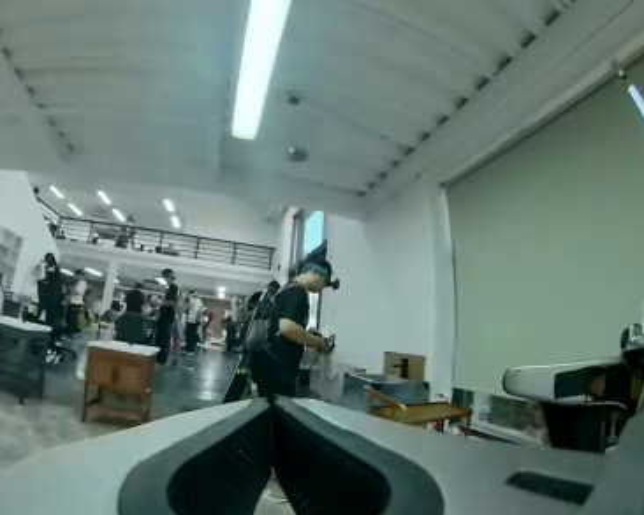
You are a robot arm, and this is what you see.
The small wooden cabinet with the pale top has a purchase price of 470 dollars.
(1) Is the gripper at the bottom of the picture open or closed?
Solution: Closed, with the tips together
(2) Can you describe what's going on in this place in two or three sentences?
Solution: This is a large, bright indoor space with white walls, strip lights on the ceiling and a railed upper level at the back. One person stands fairly close, looking down at something in their hands, while a number of other people stand around further back. Some wooden furniture and tables are dotted around the floor.
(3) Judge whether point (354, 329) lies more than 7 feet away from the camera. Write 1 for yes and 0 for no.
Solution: 1
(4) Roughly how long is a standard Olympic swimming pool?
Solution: 50 metres
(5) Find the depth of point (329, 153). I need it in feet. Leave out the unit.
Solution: 8.7
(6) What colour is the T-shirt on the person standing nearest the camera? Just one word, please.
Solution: Black
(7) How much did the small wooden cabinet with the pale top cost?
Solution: 470 dollars
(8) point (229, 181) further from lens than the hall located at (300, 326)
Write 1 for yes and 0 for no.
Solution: 1
